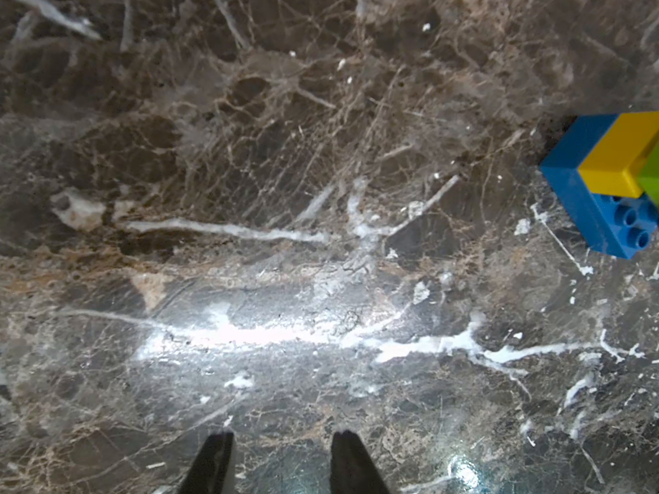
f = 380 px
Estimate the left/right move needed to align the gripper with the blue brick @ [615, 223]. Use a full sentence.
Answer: The horizontal offset in the image from the tool tip to the blue brick @ [615, 223] is 15.8 centimetres right.
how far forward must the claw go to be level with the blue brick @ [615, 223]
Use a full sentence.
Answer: The blue brick @ [615, 223] lies ahead of the gripper tips, along the gripper axis, by 10.0 centimetres.
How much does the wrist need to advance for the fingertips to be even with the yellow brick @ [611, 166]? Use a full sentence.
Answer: The gripper's remaining advance to be level with the yellow brick @ [611, 166] is 9.0 centimetres.
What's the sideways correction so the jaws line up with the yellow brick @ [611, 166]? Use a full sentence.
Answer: Relative to the jaws, the side-to-side position of the yellow brick @ [611, 166] is 13.7 centimetres right.
